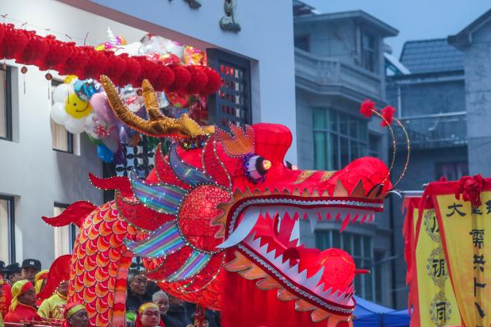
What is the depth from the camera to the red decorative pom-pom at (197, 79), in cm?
1372.7
